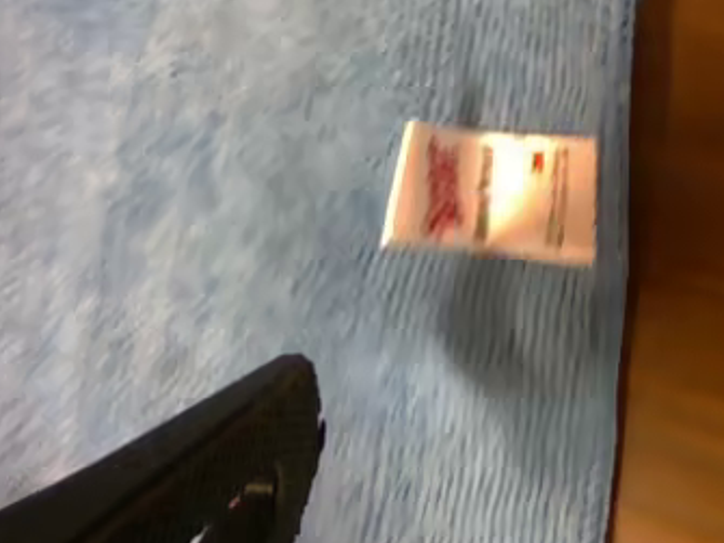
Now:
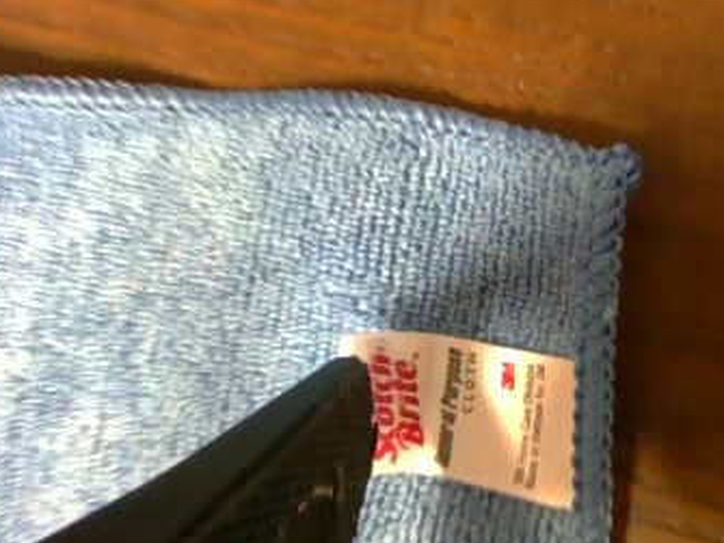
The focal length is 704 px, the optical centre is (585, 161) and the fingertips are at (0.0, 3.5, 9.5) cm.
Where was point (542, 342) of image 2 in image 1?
[567, 126]
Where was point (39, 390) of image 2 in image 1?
[128, 201]
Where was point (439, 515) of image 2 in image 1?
[476, 285]
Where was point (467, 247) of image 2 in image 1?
[500, 55]
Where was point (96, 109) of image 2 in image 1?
out of view
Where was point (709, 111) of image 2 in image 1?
out of view
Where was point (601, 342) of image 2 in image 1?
[617, 120]
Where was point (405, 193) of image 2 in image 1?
[445, 14]
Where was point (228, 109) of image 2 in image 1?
out of view
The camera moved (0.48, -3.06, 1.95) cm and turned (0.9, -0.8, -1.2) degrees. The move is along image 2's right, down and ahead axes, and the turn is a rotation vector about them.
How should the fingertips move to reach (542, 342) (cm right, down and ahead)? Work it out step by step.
In image 1: (567, 126)
Lens distortion: small
Corrected for the turn = (567, 126) rotated by (-0.9, 0.8, 1.2) degrees = (577, 137)
Disparity in y = 137 − 342 = -205 px
Pixels from centre = 137 − 161 = -24 px
Depth = (focal length × move down − pixels from centre × move ahead) ÷ disparity = (704 × (-3.06) − (-24) × 1.95) ÷ (-205) = (-2154.24 − (-46.8)) ÷ (-205) = -2107.44 ÷ (-205) = 10.3 cm
Right of the camera = (x − centre x) × depth ÷ focal length = (542 − 585) × 10.3 ÷ 704 = -0.6 cm
Down from the camera = (y − centre y) × depth ÷ focal length = (342 − 161) × 10.3 ÷ 704 = 2.6 cm
From the fingertips = (right, down, depth) − fingertips = (-0.6, 2.6, 10.3) − (0.0, 3.5, 9.5) = (-0.6, -0.9, 0.8) cm
Would the fingertips close on that exact spot? maybe
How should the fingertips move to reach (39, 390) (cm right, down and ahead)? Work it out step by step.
In image 1: (128, 201)
Lens distortion: small
Corrected for the turn = (128, 201) rotated by (-0.9, 0.8, 1.2) degrees = (141, 202)
Disparity in y = 202 − 390 = -188 px
Pixels from centre = 202 − 161 = 41 px
Depth = (focal length × move down − pixels from centre × move ahead) ÷ disparity = (704 × (-3.06) − 41 × 1.95) ÷ (-188) = (-2154.24 − 79.95) ÷ (-188) = -2234.19 ÷ (-188) = 11.9 cm
Right of the camera ≈ -9.4 cm
Down from the camera ≈ 3.9 cm
From the fingertips = (right, down, depth) − fingertips = (-9.4, 3.9, 11.9) − (0.0, 3.5, 9.5) = (-9.4, 0.4, 2.4) cm
Would the fingertips close on that exact spot? no
